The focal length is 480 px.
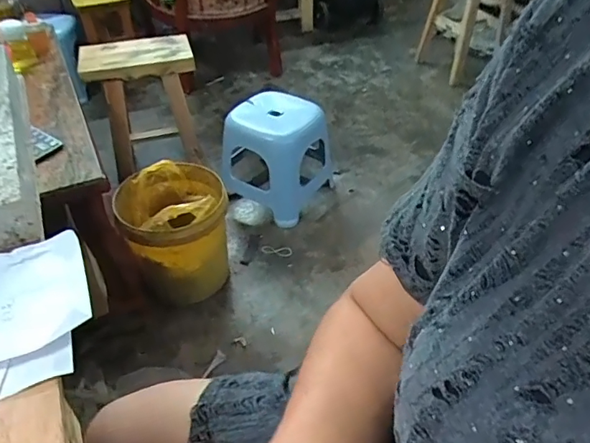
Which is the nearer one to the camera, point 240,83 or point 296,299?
point 296,299

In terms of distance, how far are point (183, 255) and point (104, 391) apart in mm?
350

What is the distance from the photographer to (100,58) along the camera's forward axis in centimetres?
140.4

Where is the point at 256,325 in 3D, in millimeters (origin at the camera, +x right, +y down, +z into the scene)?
(-98, 266, 1243)

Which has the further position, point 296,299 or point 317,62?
point 317,62

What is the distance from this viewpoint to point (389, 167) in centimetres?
181.0

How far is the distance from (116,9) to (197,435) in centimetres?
197.8

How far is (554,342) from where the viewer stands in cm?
19.0

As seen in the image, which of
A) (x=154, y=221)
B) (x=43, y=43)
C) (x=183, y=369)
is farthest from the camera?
(x=43, y=43)

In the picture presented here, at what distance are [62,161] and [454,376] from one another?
3.059 ft

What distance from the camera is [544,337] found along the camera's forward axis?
192mm

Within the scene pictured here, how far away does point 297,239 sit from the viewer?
1498mm

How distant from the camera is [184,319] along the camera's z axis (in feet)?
4.126

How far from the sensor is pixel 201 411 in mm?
505

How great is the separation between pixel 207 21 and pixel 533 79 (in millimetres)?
2099

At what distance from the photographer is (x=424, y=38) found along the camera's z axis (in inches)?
93.13

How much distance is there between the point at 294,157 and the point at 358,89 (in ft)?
3.000

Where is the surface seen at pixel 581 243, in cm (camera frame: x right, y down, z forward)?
(11.3, 0.9, 19.1)

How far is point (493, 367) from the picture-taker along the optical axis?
204 millimetres

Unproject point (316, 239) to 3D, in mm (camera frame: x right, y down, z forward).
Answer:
(66, 55, 1489)

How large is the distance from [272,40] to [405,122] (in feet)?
2.474

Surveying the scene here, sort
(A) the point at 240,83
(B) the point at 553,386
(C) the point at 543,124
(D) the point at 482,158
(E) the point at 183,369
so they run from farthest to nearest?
(A) the point at 240,83 > (E) the point at 183,369 > (D) the point at 482,158 > (C) the point at 543,124 > (B) the point at 553,386

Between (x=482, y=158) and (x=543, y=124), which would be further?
(x=482, y=158)
